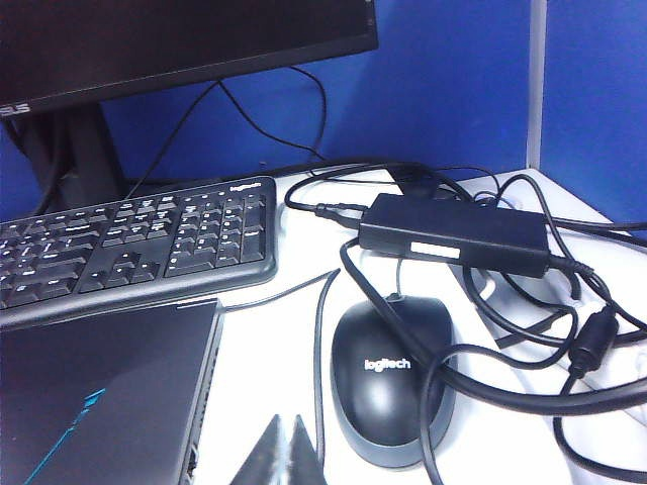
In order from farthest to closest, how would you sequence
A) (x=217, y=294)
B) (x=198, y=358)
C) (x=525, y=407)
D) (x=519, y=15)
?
(x=519, y=15) > (x=217, y=294) > (x=198, y=358) > (x=525, y=407)

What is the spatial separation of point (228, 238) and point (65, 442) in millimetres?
194

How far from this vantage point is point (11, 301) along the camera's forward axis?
34.3cm

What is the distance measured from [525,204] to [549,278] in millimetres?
155

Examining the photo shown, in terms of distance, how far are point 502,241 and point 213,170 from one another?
1.211ft

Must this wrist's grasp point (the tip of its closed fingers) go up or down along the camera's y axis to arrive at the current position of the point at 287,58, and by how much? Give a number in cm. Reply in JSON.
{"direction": "up", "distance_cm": 18.7}

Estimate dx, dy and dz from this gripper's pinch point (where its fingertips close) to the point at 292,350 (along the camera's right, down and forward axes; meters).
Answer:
(-0.012, 0.026, 0.168)

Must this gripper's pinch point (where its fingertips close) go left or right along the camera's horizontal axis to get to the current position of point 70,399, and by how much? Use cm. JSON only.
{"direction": "left", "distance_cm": 11.8}

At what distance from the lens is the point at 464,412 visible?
0.210 metres

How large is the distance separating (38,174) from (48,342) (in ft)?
0.824

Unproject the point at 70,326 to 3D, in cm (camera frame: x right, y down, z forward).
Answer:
(-15.8, 5.3, 28.3)

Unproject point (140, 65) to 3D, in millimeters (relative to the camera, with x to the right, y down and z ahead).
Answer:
(-152, -141, 370)

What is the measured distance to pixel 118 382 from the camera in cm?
23.1

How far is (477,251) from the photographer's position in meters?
0.317

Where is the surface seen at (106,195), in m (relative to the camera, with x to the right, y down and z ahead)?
(-0.223, -0.046, 0.463)

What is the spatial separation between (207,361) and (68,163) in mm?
309

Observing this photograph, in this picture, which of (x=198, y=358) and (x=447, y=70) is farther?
(x=447, y=70)

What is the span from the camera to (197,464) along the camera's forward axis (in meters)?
0.205

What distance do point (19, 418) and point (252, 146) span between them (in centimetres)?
39.7

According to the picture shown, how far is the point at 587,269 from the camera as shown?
0.310m

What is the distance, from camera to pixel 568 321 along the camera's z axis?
0.333m

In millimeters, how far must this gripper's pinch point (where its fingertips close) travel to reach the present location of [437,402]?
116

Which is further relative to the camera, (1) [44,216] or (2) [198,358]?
(1) [44,216]

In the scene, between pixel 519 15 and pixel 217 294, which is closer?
pixel 217 294

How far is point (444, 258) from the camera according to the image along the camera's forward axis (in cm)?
32.1

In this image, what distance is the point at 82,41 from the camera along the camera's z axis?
0.359m

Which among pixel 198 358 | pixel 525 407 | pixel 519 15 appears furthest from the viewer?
pixel 519 15
